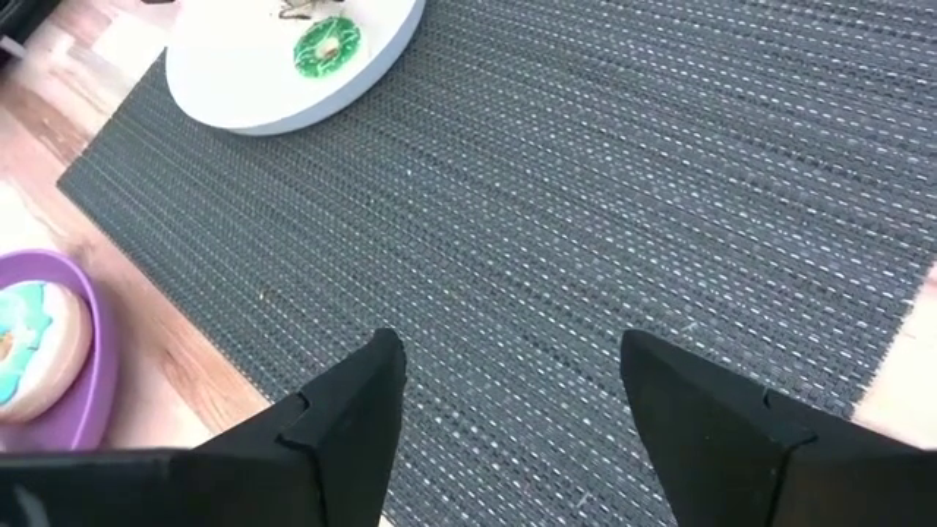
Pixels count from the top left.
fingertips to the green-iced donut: 25.3 centimeters
